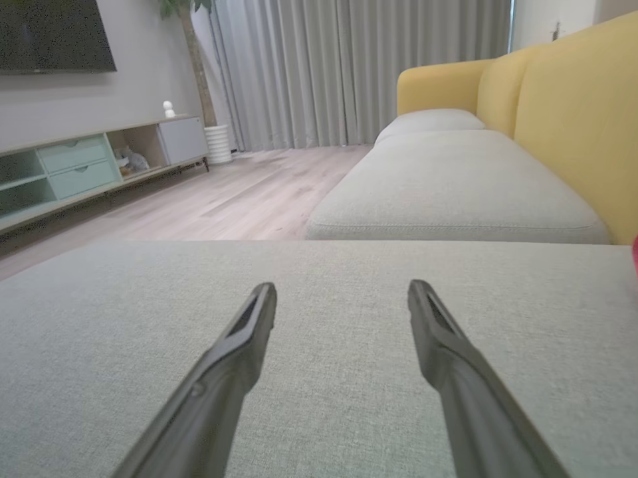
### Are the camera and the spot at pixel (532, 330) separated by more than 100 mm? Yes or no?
Yes.

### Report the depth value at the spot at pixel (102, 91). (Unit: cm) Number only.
248.8

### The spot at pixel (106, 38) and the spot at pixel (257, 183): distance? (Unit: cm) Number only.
146.2

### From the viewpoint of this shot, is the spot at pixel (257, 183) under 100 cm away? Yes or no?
No.

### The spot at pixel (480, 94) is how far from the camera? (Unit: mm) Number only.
2245

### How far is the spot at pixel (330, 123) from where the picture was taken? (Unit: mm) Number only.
3665

